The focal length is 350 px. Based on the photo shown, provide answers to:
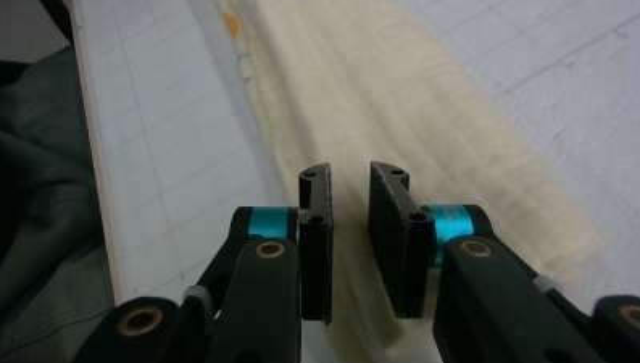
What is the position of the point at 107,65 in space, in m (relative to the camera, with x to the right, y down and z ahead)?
(-0.125, -0.068, 0.203)

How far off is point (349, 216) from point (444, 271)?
44 millimetres

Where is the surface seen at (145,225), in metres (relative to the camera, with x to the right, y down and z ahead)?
(-0.073, 0.018, 0.146)

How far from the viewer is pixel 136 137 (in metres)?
0.170

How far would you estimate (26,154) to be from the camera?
0.984ft

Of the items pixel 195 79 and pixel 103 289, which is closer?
pixel 195 79

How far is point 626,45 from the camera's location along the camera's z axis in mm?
131

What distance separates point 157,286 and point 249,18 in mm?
139

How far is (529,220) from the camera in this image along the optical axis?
10.4 cm

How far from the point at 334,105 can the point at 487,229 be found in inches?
3.47

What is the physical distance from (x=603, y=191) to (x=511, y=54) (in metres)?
0.063

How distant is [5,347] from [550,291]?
31.7cm

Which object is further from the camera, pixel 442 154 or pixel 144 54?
pixel 144 54

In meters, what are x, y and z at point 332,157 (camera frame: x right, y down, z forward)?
(0.005, -0.009, 0.125)

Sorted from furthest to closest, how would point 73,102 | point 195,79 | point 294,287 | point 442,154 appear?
1. point 73,102
2. point 195,79
3. point 442,154
4. point 294,287

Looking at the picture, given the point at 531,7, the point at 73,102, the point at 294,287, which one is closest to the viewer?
the point at 294,287

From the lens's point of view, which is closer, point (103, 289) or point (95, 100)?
point (95, 100)

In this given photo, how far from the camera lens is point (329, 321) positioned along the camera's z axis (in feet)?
0.264

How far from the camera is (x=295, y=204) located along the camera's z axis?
120mm

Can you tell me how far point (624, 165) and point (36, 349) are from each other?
32.8cm

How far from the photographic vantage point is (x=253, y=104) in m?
0.161

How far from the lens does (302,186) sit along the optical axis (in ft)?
0.302

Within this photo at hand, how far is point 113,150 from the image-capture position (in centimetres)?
17.0
